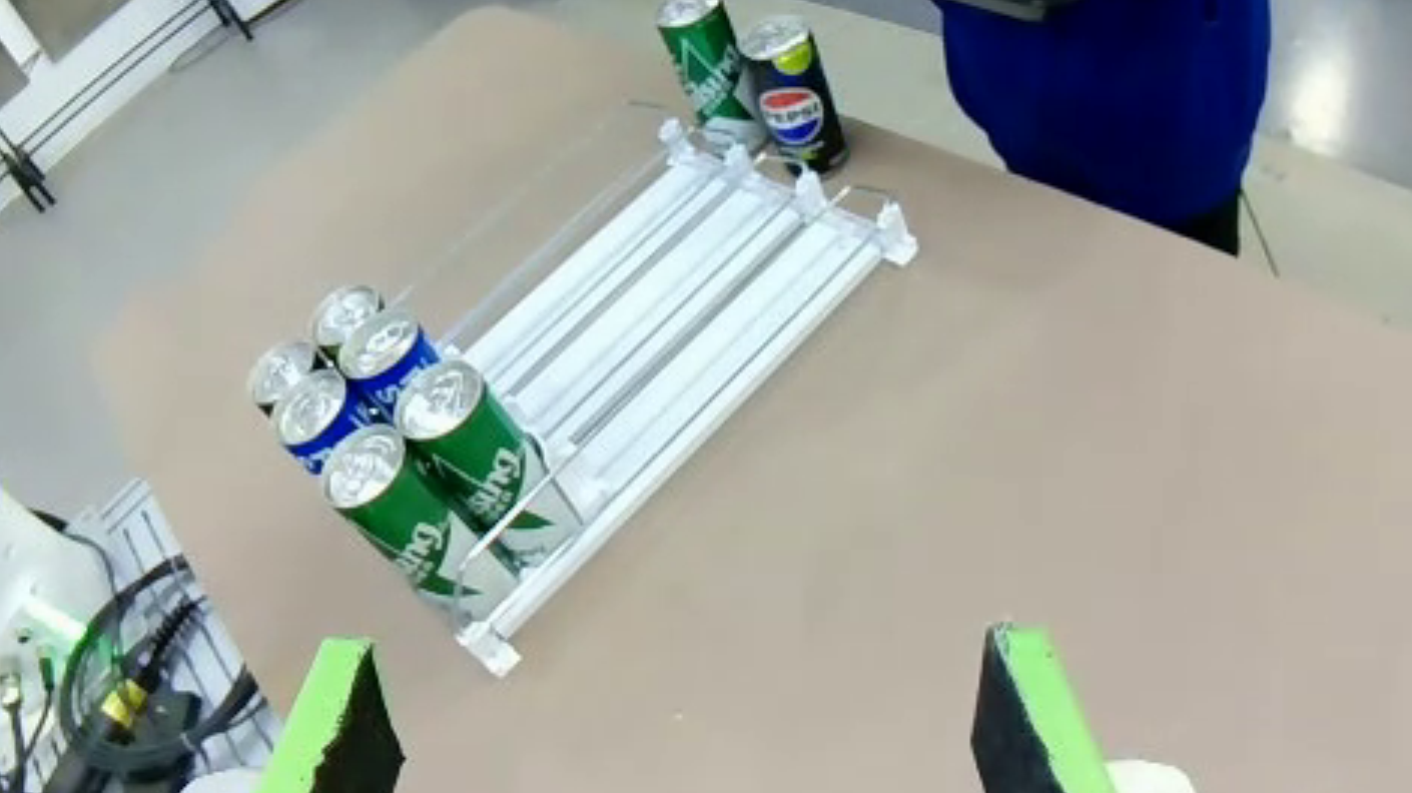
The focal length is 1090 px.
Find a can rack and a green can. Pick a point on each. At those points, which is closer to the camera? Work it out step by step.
Can rack: pixel (677, 292), depth ≈ 75.2 cm
Green can: pixel (461, 434), depth ≈ 54.2 cm
Depths: 54.2 < 75.2
Closer: green can
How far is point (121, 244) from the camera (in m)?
3.093
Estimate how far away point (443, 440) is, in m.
0.539
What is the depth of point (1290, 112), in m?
1.887
